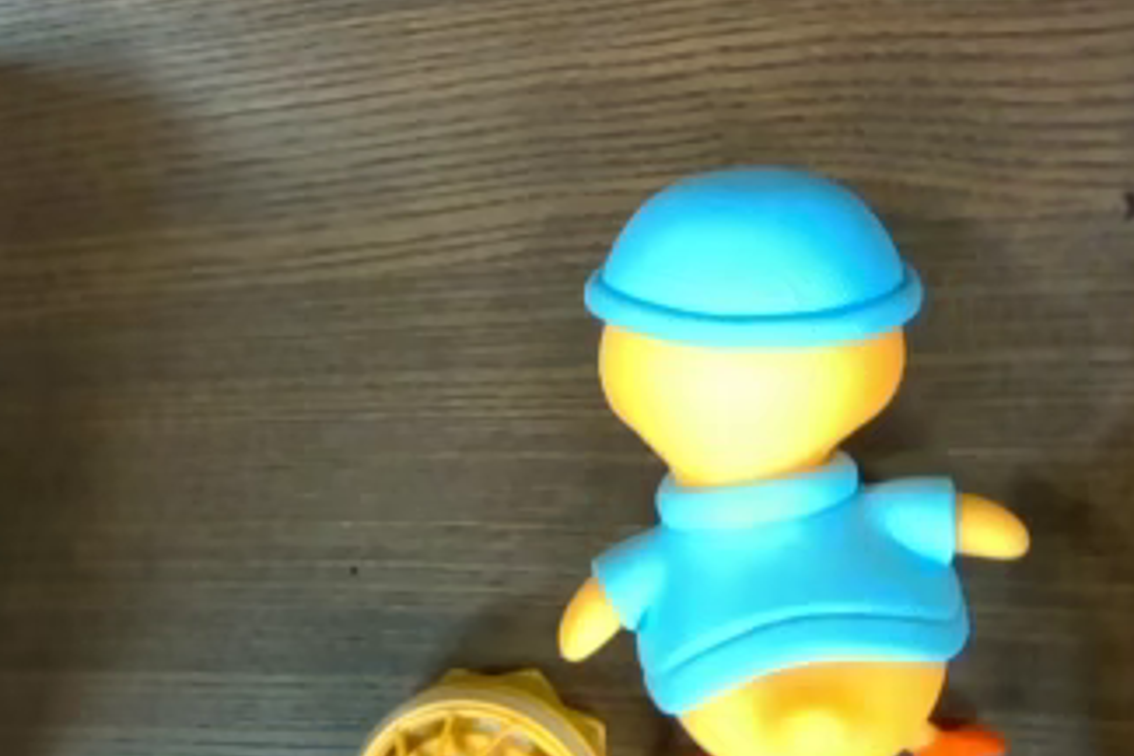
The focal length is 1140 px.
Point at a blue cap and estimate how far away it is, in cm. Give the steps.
Pixel: (757, 260)
Opposite edges: (610, 257), (897, 257)
Size in pixels = 897 - 610 = 287 px
True size ~ 4.5 cm
Depth = focal length * true size / size in pixels = 1140 * 4.5 / 287 = 17.9 cm
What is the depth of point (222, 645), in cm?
24.7
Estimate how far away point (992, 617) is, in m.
0.213
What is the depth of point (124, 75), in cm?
24.0
